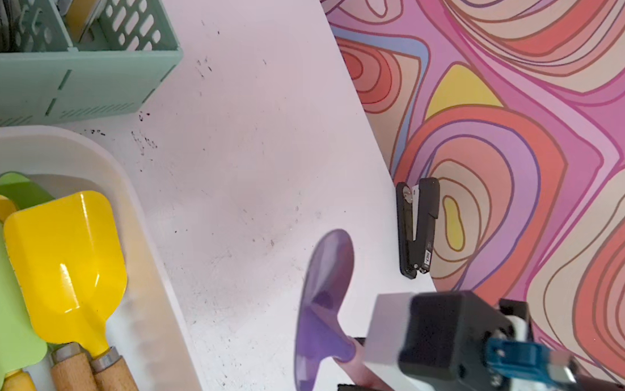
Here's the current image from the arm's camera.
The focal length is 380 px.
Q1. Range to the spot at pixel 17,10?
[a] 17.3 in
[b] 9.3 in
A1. b

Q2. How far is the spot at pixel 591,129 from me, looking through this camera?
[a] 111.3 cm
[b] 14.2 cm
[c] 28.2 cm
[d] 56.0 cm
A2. d

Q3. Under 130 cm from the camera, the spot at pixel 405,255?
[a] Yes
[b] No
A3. a

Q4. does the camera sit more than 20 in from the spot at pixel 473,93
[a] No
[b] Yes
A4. b

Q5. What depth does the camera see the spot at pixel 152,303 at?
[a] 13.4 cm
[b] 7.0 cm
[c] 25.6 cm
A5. c

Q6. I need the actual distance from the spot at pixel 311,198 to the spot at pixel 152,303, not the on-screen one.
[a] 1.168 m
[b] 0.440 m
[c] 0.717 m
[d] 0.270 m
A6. d

